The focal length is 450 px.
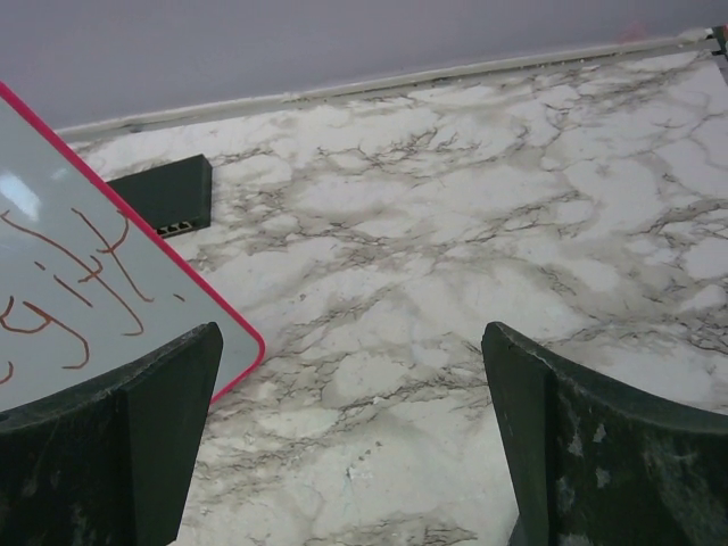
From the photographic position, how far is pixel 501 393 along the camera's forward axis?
0.130m

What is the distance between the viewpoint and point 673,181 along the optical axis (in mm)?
435

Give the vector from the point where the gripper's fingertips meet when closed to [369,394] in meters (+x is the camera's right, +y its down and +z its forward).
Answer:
(0.007, 0.087, 0.252)

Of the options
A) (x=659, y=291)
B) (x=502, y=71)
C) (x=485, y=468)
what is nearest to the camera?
(x=485, y=468)

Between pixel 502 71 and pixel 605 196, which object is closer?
pixel 605 196

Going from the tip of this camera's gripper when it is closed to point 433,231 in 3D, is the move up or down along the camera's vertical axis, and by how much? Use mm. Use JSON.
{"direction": "up", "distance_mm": 66}

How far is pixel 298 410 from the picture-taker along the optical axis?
408 millimetres

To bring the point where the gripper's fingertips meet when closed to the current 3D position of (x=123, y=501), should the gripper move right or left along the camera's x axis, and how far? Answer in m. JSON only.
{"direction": "left", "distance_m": 0.045}

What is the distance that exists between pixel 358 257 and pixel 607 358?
250 mm

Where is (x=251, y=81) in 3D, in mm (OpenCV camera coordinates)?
(-163, -276, 626)

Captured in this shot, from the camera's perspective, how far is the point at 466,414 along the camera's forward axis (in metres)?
0.376

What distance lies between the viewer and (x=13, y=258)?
0.914 feet

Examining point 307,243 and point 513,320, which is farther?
point 307,243

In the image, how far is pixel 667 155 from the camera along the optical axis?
45.0cm

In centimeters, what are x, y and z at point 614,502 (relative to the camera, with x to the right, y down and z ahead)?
(3.9, 3.6, 7.0)

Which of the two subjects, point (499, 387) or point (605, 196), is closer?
point (499, 387)

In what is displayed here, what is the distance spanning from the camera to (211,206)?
54.8 cm

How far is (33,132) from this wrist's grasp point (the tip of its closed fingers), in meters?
0.241

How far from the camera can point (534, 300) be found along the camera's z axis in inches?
16.11

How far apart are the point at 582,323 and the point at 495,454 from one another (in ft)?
0.451

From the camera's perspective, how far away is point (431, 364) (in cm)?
40.2

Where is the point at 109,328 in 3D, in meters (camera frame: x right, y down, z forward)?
(-0.192, 0.039, 0.330)

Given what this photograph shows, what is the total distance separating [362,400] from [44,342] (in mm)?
249

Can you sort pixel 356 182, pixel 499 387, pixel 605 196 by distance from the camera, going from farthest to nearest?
pixel 356 182 → pixel 605 196 → pixel 499 387

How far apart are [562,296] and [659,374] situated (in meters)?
0.098

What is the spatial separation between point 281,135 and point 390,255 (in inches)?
9.65

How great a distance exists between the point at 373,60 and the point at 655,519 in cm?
61.9
